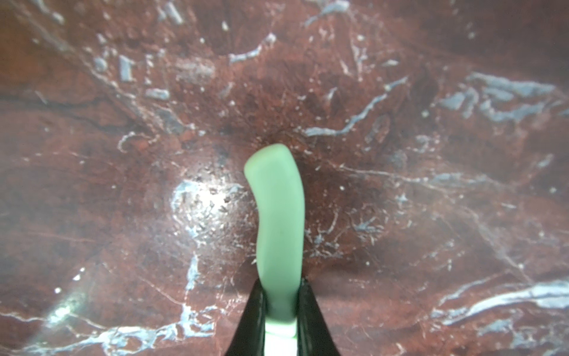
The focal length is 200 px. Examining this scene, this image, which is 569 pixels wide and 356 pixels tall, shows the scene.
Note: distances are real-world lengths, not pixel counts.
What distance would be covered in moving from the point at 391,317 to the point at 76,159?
0.515ft

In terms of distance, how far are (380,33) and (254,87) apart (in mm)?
43

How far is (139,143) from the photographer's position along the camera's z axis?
75mm

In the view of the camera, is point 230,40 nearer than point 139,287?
Yes

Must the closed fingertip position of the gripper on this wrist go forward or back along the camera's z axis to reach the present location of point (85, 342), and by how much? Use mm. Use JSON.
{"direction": "forward", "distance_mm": 19}

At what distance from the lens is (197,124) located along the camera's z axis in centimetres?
7.2

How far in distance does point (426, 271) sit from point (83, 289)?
16.7cm

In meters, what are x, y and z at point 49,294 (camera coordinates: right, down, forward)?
(-0.118, 0.057, 0.102)

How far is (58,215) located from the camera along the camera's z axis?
0.283ft

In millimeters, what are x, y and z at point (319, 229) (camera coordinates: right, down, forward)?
(17, 22, 86)

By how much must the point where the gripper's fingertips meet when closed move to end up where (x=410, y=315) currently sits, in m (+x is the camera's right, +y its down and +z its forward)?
(0.066, 0.016, 0.006)

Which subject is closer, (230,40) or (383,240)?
(230,40)

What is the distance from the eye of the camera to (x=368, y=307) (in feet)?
0.329

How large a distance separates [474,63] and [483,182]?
42mm

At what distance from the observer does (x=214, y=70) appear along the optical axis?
0.066 m

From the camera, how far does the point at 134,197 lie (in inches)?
3.24

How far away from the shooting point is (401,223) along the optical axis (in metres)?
0.084

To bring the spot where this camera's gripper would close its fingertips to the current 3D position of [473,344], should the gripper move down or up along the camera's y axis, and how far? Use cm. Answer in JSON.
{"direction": "down", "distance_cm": 3.5}

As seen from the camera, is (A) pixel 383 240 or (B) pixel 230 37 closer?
(B) pixel 230 37

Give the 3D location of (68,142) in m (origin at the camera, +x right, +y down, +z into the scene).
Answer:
(-0.080, -0.011, 0.075)

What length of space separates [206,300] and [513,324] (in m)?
0.157

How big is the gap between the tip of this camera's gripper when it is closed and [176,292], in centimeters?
5.3

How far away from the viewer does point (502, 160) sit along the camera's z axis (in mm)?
74

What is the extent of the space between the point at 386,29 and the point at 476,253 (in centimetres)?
9.6

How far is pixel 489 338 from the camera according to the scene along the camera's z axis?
10.6 cm
